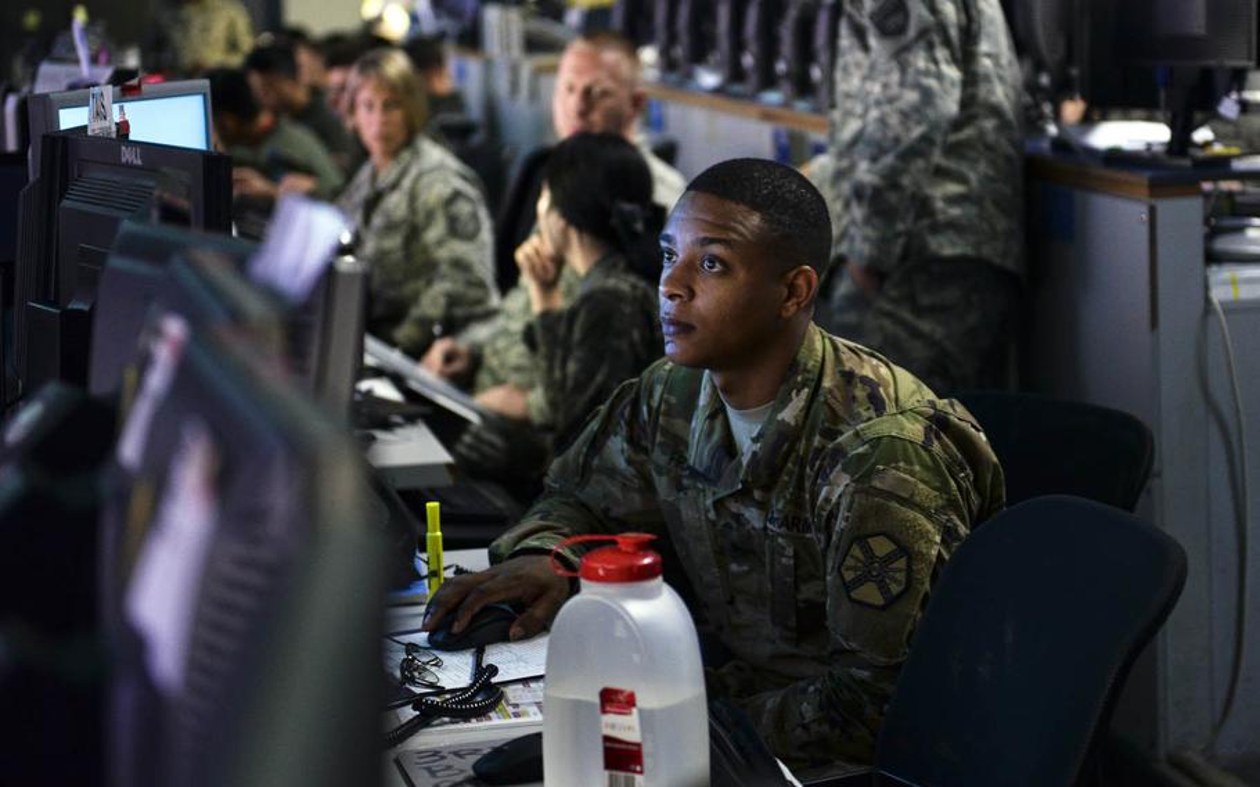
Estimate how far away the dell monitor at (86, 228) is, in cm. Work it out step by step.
Opposite edges: (77, 128), (77, 382)
Real size ~ 24.5 cm
Size in pixels = 382 - 128 = 254 px
Focal length ~ 3050 px
Depth = focal length * real size / size in pixels = 3050 * 24.5 / 254 = 294.2 cm
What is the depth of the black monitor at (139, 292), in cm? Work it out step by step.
Opposite edges: (235, 237), (89, 389)
Real size ~ 15.8 cm
Size in pixels = sqrt((235 - 89)**2 + (389 - 237)**2) = 211 px
Depth = focal length * real size / size in pixels = 3050 * 15.8 / 211 = 228.4 cm
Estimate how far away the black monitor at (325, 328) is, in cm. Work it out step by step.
Opposite edges: (352, 254), (346, 421)
Real size ~ 9.8 cm
Size in pixels = sqrt((352 - 346)**2 + (421 - 254)**2) = 167 px
Depth = focal length * real size / size in pixels = 3050 * 9.8 / 167 = 179.0 cm
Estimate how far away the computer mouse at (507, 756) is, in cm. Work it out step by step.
Opposite edges: (472, 768), (543, 756)
Real size ~ 6.5 cm
Size in pixels = sqrt((543 - 472)**2 + (768 - 756)**2) = 72 px
Depth = focal length * real size / size in pixels = 3050 * 6.5 / 72 = 275.3 cm
